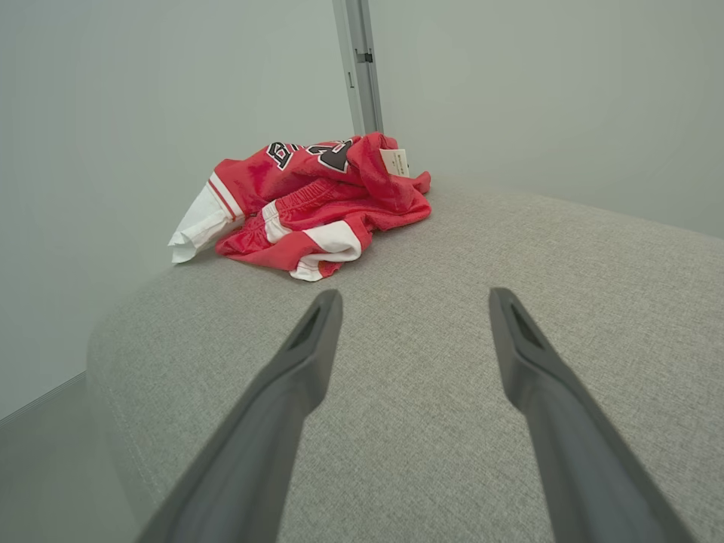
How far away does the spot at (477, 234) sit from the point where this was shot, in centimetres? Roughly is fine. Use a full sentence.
Looking through the camera, the spot at (477, 234) is about 38 centimetres away.

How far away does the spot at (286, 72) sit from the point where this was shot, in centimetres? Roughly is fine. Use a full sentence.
The distance from the camera to the spot at (286, 72) is 82 centimetres.

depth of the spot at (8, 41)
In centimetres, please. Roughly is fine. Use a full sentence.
The distance between the lens and the spot at (8, 41) is 54 centimetres.

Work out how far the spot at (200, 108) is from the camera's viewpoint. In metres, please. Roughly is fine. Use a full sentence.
The camera sees the spot at (200, 108) at a depth of 0.74 metres.

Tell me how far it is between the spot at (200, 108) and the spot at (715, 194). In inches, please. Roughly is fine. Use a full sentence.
The spot at (715, 194) lies at a distance from the spot at (200, 108) of about 37 inches.

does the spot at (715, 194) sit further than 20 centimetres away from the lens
yep

